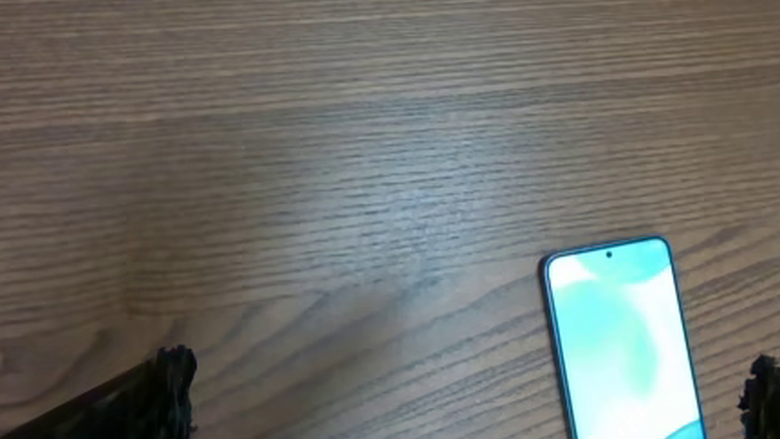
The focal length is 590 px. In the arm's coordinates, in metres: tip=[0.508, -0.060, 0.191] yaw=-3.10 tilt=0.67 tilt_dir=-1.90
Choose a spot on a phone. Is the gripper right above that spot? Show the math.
Phone: at (631, 401)
Going straight down, the gripper lands at: (357, 315)
Gap right in the picture: about 0.142 m
Gap up in the picture: about -0.044 m
Picture right, in the arm's axes = (cos(yaw), sin(yaw)) = (cos(-3.10), sin(-3.10)) = (-0.999, -0.042)
Picture up, in the arm's axes = (-sin(yaw), cos(yaw)) = (0.042, -0.999)
Move = gap right * picture right + gap up * picture up = 0.142 * (-0.999, -0.042) + (-0.044) * (0.042, -0.999) = (-0.144, 0.038) m
New position = tip + move = (0.508, -0.060) + (-0.144, 0.038) = (0.364, -0.022) m
Distance to move = sqrt((-0.144)^2 + 0.038^2) = 0.149 m
Lined up (within 0.02 m)? 0.149 >= 0.02, so no
